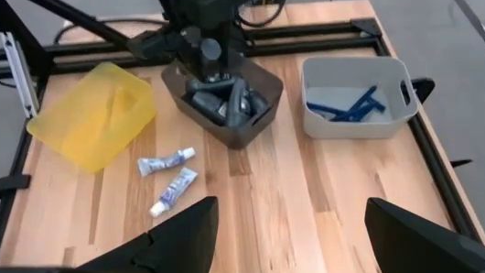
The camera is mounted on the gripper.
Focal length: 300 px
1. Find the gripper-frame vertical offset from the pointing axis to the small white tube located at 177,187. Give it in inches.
It's 6.4 in down in the gripper's frame.
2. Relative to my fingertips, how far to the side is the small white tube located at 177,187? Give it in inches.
Should be 6.1 in to the left.
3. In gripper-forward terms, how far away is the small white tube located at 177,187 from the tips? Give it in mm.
352 mm in the pointing direction.
